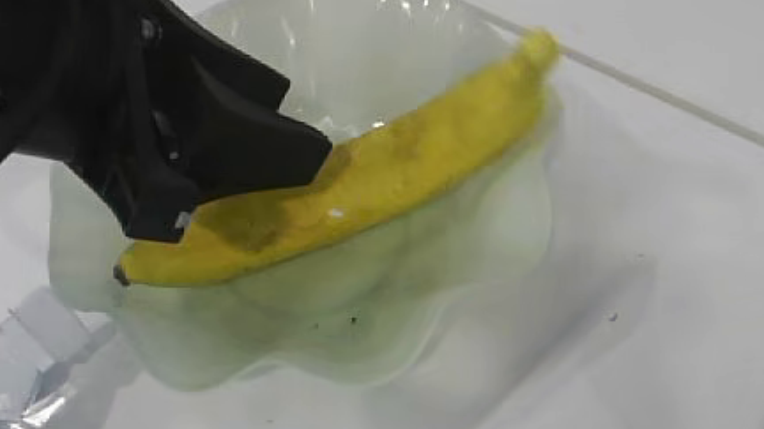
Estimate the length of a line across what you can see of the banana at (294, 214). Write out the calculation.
Actual size ~ 17.5 cm
Endpoints: (160, 285), (543, 83)
Apparent size = sqrt((543 - 160)**2 + (285 - 83)**2) = 433 px
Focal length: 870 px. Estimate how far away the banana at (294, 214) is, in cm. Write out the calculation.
Depth = focal length * actual size / apparent size = 870 * 17.5 / 433 = 35.2 cm
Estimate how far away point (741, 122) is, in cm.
38.8
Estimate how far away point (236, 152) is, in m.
0.303
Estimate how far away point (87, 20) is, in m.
0.267
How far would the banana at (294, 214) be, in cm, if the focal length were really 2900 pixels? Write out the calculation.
Depth = focal length * actual size / apparent size = 2900 * 17.5 / 433 = 117.2 cm
